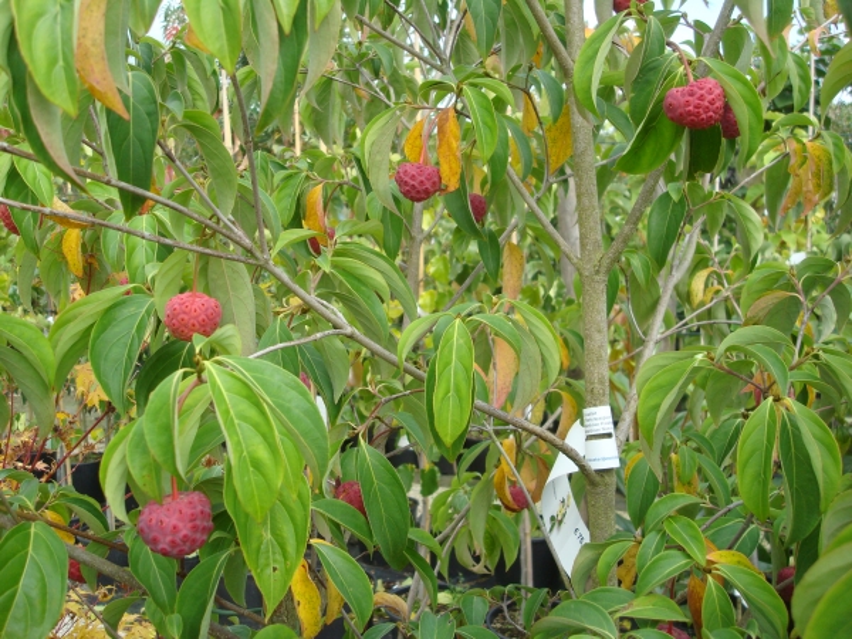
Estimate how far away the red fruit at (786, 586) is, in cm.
48.1
